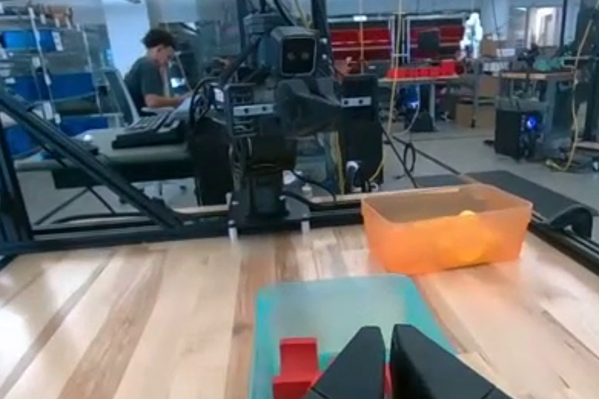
**Question:** After going 17 centimeters forward, am I still short of the teal tray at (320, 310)? True or false?
**Answer:** True.

**Question:** In which lateral direction, left or right, does the teal tray sit relative to the gripper?
**Answer:** The answer is left.

